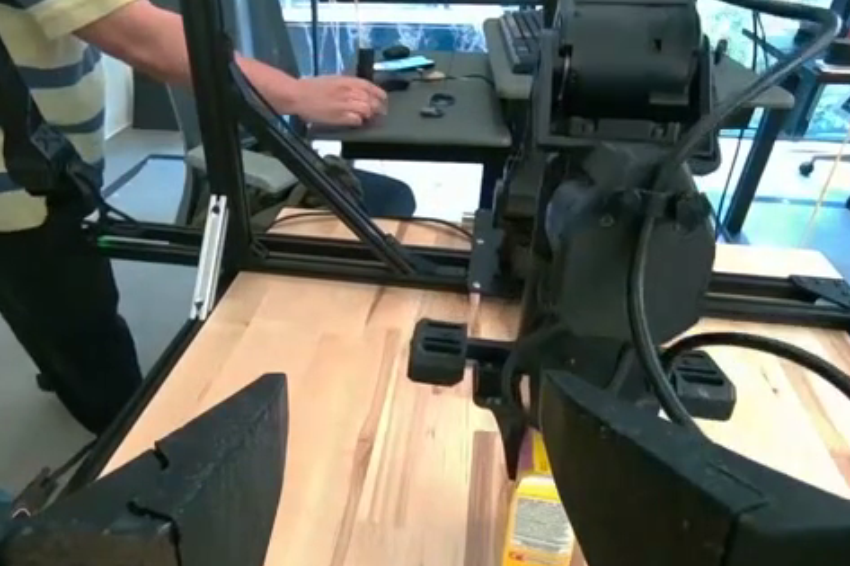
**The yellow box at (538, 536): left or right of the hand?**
Right.

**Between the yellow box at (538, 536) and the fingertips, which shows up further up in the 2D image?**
The fingertips.

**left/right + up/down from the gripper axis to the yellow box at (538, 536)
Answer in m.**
0.093m right, then 0.206m down.

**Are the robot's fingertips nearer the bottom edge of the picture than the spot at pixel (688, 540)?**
No.

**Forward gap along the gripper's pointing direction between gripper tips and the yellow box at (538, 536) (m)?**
~0.183m.

